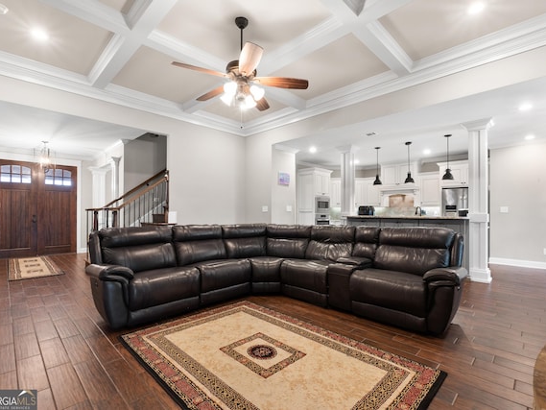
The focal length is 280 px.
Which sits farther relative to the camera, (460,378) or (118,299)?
(118,299)

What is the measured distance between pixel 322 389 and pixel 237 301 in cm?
195

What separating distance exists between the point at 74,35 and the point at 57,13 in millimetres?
354

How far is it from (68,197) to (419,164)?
10.1 meters

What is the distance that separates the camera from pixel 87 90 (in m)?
4.21

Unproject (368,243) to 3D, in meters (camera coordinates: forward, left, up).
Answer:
(3.64, -1.28, -0.51)

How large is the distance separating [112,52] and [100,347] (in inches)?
123

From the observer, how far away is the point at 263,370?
6.55 ft

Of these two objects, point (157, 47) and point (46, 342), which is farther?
point (157, 47)

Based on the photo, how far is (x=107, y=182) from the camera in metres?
8.15

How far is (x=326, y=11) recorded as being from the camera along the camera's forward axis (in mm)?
2663

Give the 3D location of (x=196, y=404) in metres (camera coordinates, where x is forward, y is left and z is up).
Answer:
(1.67, 0.45, -1.18)

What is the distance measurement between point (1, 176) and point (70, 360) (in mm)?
7196

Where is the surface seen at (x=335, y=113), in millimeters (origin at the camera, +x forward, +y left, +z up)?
(4623, -1055, 1529)

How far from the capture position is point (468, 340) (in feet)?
7.96

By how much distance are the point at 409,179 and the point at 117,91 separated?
6711 mm

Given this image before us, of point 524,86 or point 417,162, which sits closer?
point 524,86

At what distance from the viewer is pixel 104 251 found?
314 centimetres

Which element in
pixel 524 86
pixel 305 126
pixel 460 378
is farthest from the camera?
pixel 305 126

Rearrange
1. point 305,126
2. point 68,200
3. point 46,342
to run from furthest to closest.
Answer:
point 68,200 > point 305,126 > point 46,342

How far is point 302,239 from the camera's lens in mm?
4337

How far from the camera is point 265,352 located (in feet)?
7.32

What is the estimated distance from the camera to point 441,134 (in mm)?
5619
